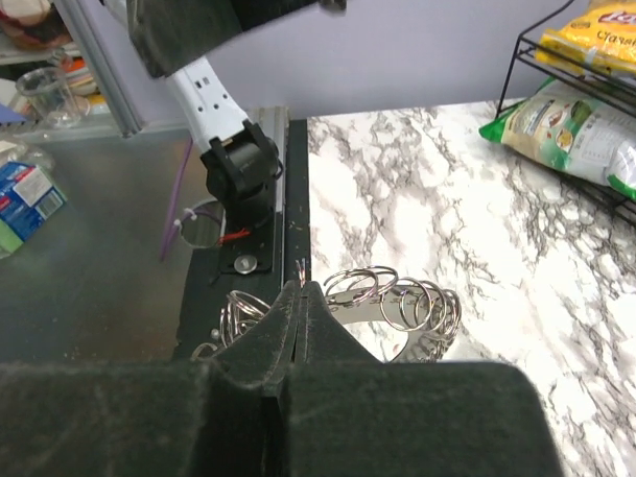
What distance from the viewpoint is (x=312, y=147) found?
700 millimetres

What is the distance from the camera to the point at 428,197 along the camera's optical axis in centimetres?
59.9

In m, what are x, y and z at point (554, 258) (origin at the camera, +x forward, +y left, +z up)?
(0.511, -0.297, -0.025)

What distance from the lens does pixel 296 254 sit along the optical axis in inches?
21.86

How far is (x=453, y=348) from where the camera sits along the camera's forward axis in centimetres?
44.7

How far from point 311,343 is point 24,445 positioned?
0.062 m

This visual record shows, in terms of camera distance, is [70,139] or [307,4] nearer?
[307,4]

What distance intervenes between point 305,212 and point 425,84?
35.5cm

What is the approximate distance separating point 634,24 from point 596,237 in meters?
0.277

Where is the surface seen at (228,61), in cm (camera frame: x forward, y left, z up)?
(70.5, 15.5, 30.7)

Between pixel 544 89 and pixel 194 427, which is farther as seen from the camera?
pixel 544 89

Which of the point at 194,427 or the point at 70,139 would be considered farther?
the point at 70,139

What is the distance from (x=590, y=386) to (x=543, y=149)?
1.049ft

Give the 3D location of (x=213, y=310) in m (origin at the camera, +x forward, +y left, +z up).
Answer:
(0.501, 0.127, -0.088)

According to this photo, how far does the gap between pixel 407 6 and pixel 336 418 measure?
0.737 meters

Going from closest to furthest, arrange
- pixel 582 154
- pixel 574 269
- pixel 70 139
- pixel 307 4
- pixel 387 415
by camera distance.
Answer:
pixel 387 415
pixel 307 4
pixel 574 269
pixel 582 154
pixel 70 139

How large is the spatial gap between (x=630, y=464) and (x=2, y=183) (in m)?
0.812

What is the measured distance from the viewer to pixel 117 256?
0.574 meters

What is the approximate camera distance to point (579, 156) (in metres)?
0.534

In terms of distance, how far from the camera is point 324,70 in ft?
2.366

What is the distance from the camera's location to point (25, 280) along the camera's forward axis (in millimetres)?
559

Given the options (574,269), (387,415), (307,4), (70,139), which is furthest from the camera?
(70,139)

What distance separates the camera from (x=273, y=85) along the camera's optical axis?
0.740m
